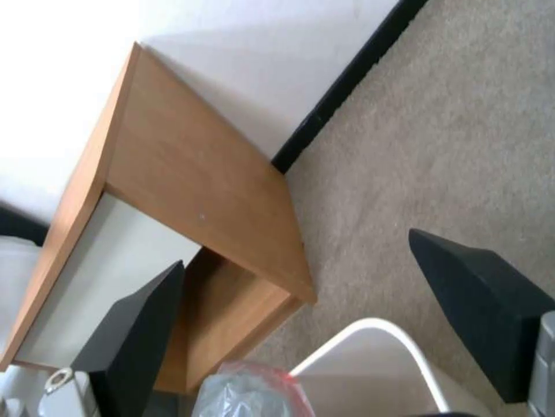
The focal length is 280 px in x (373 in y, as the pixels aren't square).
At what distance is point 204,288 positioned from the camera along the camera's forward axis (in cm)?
77.4

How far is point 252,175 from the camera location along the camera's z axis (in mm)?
646

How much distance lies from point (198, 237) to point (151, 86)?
0.246m

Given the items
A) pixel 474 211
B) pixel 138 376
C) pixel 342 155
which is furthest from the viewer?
pixel 342 155

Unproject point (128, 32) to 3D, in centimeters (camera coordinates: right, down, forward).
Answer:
(-28.9, -25.5, 53.9)

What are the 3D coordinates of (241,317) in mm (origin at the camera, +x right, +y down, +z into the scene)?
(-82, 183, 634)

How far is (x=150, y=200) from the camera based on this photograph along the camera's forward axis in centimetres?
37.7

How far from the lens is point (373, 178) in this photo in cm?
58.4

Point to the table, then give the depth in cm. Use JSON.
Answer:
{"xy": [197, 190], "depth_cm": 46.4}

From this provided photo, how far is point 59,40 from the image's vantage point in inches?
20.66

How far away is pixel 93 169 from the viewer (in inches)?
13.68

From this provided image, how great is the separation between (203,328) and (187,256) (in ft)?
1.133

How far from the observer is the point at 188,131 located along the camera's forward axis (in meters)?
0.527

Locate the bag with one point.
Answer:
(248, 393)

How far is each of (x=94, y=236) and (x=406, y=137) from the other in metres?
0.550

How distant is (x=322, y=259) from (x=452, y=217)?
10.02 inches

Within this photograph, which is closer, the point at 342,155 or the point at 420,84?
the point at 420,84

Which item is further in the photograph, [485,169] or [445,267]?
[485,169]

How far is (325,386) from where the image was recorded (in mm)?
272
